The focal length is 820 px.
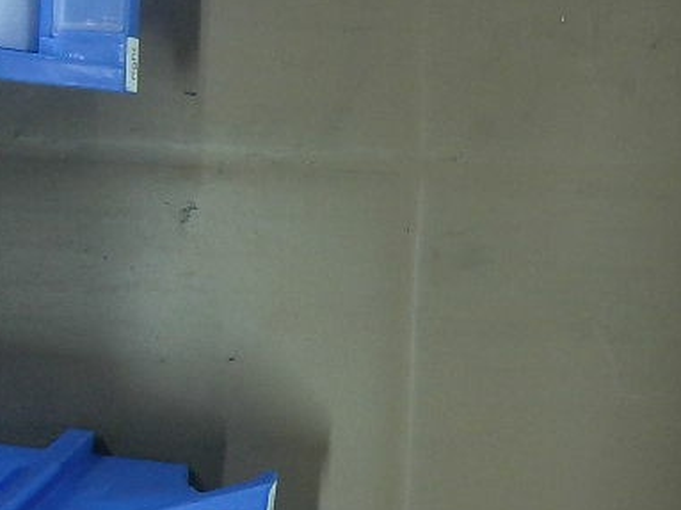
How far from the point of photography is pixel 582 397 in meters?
0.441

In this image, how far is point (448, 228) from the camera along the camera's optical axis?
17.05 inches

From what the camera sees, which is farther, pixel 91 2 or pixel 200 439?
pixel 200 439

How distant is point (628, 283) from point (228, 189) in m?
0.219

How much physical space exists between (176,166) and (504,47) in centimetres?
18.2

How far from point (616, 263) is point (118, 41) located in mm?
272

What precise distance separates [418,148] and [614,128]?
0.339 feet

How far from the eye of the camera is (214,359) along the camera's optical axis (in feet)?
1.487

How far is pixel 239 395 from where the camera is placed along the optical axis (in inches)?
17.92

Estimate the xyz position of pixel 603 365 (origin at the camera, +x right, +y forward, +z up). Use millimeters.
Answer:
(143, 437, -60)

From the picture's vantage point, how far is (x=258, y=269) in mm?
444

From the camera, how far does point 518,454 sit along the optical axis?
44.8 centimetres

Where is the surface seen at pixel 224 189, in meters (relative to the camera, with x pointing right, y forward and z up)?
(-0.060, 0.439, 0.035)

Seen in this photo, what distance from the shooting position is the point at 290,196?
43.7 cm

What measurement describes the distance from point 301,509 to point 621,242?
22.8 cm

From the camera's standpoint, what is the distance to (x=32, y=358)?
1.512ft

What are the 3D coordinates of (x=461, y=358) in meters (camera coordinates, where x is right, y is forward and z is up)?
(0.065, 0.443, -0.056)

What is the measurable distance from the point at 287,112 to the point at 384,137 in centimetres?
5.2

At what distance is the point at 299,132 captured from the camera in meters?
0.432
